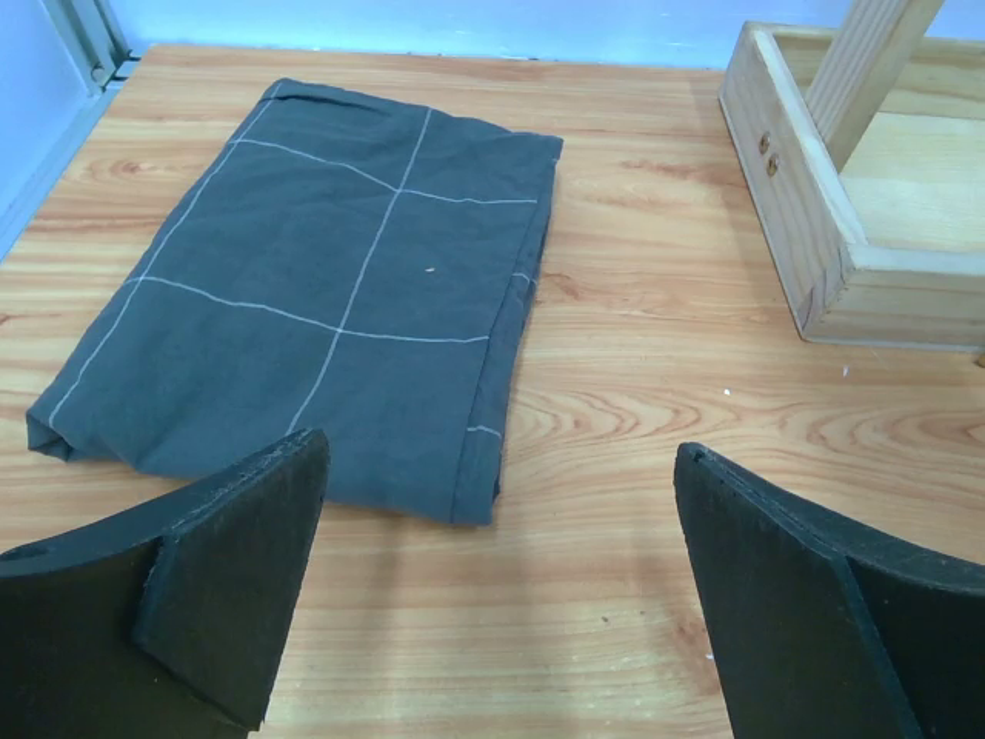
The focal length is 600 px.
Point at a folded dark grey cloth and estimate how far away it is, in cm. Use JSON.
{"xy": [307, 324], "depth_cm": 25.4}
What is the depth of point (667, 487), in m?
0.247
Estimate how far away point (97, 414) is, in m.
0.216
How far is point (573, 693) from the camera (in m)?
0.199
